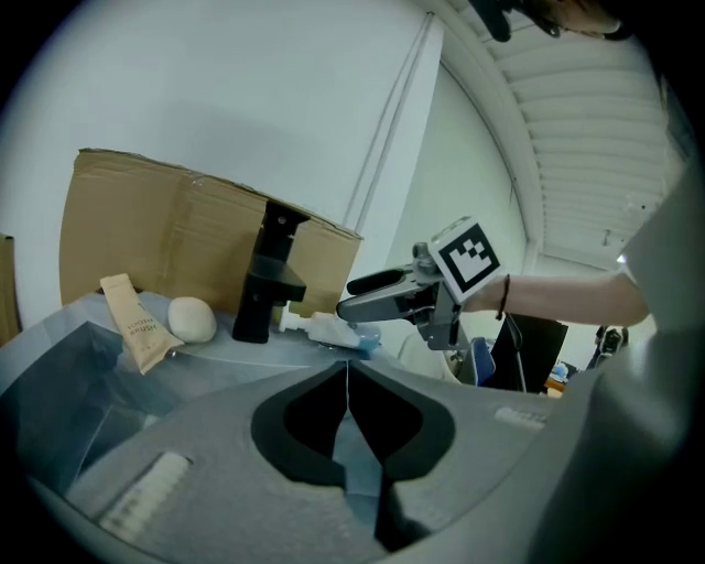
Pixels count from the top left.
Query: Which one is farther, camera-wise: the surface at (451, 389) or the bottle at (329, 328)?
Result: I'd go with the bottle at (329, 328).
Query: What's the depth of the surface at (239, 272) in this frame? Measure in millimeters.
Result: 232 millimeters or so.
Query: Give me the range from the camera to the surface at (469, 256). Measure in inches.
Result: Close to 5.4 inches.
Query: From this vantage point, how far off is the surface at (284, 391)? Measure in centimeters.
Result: Close to 6.5 centimeters.
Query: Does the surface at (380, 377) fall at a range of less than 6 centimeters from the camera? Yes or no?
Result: no
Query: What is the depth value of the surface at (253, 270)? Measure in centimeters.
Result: It's about 9.7 centimeters away.
